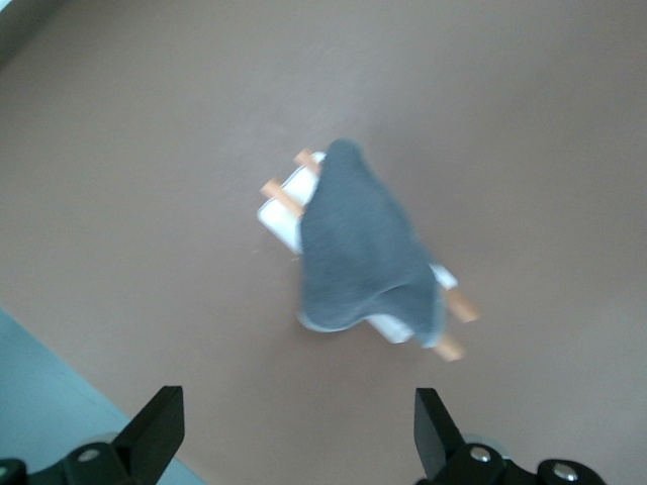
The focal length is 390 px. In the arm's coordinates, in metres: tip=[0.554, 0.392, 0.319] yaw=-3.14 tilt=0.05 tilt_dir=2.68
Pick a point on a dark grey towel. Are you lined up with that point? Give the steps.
Dark grey towel: at (367, 222)
Going straight down, the gripper lands at: (306, 277)
Offset right in the picture ≈ 0.063 m
Offset up in the picture ≈ 0.060 m
Picture right, in the arm's axes = (cos(yaw), sin(yaw)) = (cos(-3.14), sin(-3.14)) = (-1.000, -0.002)
Picture up, in the arm's axes = (-sin(yaw), cos(yaw)) = (0.002, -1.000)
Move = offset right × picture right + offset up × picture up = 0.063 × (-1.000, -0.002) + 0.060 × (0.002, -1.000) = (-0.063, -0.060) m
Goal = tip + move = (0.554, 0.392) + (-0.063, -0.060) = (0.491, 0.332) m
Distance to move = √((-0.063)² + (-0.060)²) = 0.087 m
Lined up (within 0.02 m)? 0.087 ≥ 0.02, so no
